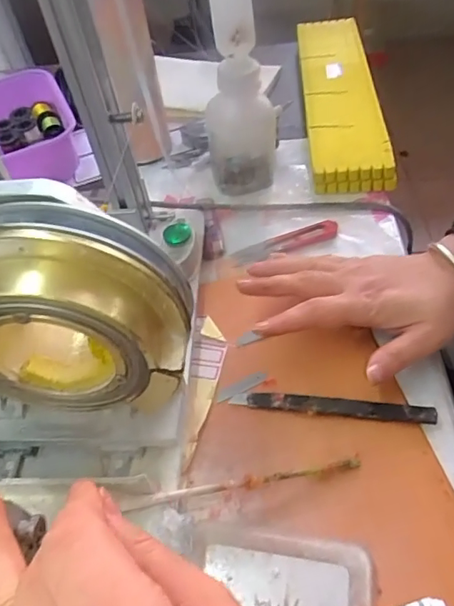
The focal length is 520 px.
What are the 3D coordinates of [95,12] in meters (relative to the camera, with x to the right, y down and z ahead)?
(-0.118, -0.259, 0.450)

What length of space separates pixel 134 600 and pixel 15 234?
0.140 meters

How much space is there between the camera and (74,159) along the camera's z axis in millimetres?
563

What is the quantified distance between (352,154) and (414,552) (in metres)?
0.363

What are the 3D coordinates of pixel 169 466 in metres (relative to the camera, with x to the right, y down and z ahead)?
(-0.036, 0.103, 0.336)

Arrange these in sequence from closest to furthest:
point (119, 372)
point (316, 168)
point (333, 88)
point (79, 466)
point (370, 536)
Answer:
point (119, 372) → point (370, 536) → point (79, 466) → point (316, 168) → point (333, 88)

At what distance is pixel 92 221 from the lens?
0.224 m

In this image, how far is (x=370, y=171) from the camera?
19.62 inches

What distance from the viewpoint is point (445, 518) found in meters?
0.318

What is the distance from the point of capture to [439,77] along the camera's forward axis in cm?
203.0

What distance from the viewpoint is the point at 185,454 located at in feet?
1.159

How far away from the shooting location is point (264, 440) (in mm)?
360

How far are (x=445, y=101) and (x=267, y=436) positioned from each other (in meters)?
2.111

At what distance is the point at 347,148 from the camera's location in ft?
1.725

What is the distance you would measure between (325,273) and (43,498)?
0.247 m

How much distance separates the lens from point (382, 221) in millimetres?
485

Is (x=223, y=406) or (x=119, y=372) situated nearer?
(x=119, y=372)

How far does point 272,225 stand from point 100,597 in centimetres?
39.0

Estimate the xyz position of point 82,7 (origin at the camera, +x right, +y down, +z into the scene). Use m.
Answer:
(-0.096, -0.197, 0.336)

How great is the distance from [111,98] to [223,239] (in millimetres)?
164

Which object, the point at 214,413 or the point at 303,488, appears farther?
the point at 214,413

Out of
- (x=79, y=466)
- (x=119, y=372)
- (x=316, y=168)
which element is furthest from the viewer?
(x=316, y=168)

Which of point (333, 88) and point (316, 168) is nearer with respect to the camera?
point (316, 168)
